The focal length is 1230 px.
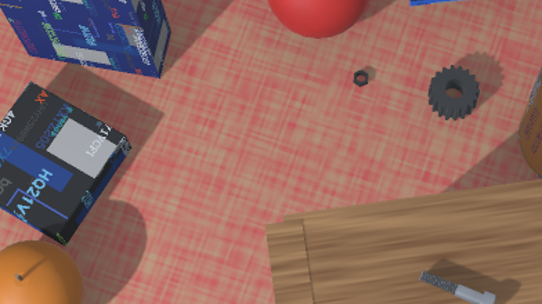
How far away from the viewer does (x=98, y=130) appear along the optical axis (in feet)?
2.661

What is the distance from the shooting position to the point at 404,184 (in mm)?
814

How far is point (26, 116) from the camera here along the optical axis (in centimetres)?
81.7

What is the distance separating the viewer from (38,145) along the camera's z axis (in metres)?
0.810

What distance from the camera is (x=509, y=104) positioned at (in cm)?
82.9

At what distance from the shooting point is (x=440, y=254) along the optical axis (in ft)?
1.868

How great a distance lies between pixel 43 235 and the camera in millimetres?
817

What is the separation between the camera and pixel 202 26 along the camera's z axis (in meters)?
0.860
